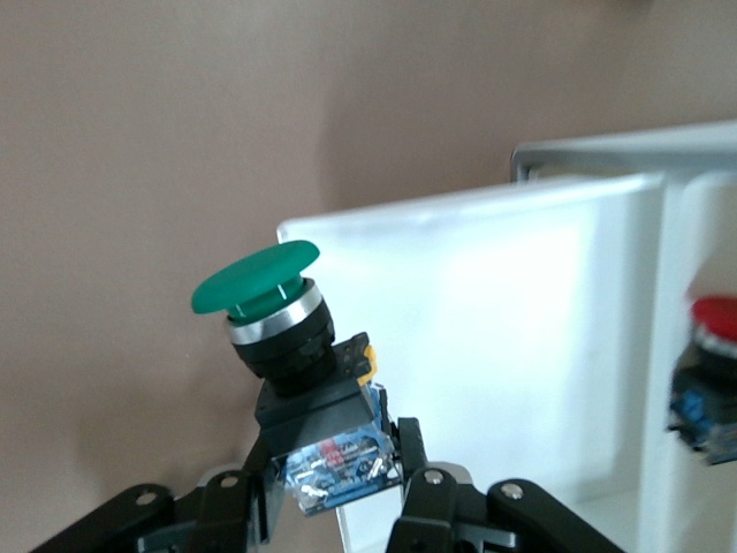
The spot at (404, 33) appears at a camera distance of 30 centimetres.
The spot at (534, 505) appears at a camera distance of 10 centimetres.
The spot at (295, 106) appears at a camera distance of 31 centimetres.
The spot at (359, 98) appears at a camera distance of 31 centimetres.
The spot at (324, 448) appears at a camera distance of 13 centimetres.
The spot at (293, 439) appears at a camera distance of 13 centimetres.
